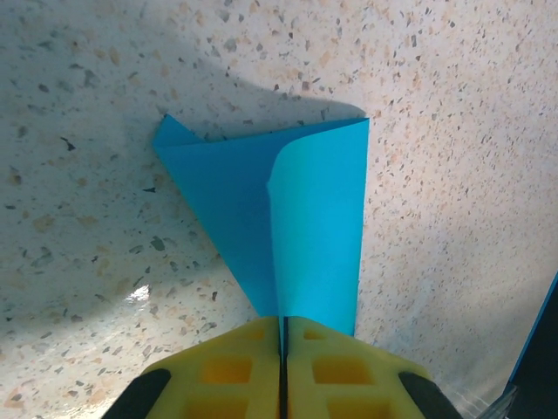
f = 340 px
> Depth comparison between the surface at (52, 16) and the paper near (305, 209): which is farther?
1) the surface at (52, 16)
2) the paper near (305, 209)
2
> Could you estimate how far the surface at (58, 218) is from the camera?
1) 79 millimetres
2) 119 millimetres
1
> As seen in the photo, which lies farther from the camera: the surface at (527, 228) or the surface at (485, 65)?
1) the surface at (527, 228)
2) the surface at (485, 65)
1
